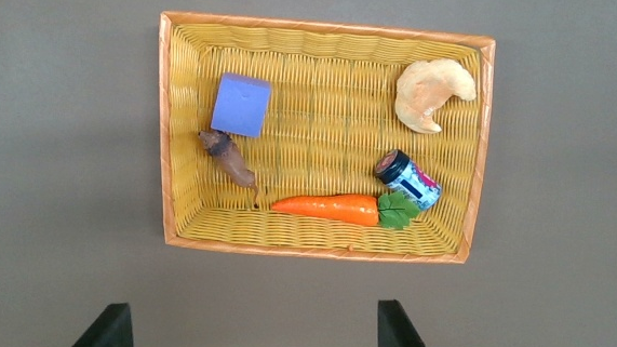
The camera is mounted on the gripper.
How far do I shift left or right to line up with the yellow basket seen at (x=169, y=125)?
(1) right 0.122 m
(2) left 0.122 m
2
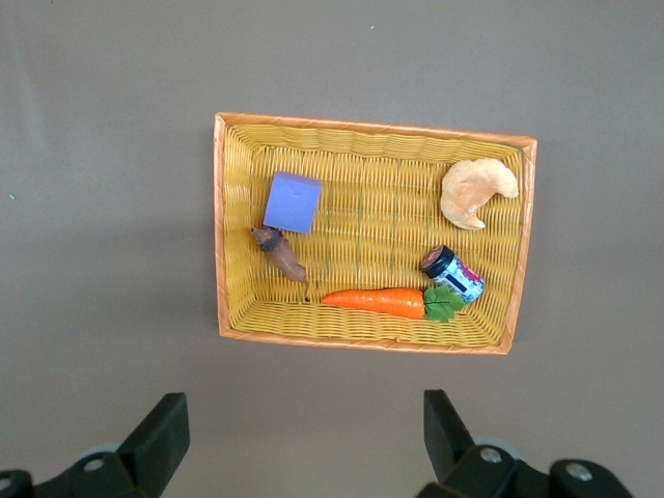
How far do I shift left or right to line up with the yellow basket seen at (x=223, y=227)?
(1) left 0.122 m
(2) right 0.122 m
1
